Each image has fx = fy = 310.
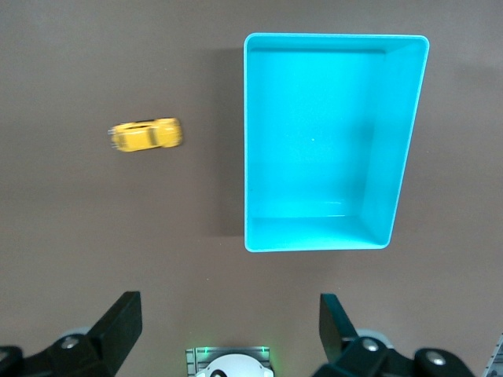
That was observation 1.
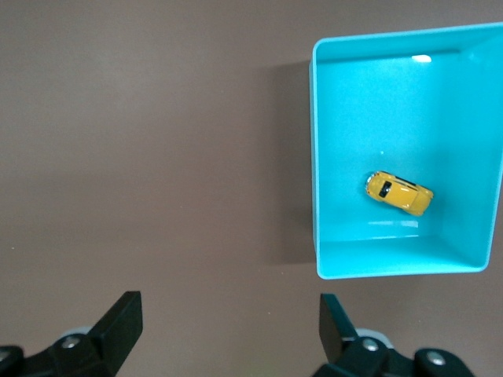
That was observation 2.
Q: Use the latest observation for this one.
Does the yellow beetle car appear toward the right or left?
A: right
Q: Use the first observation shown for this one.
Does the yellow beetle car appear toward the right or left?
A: left
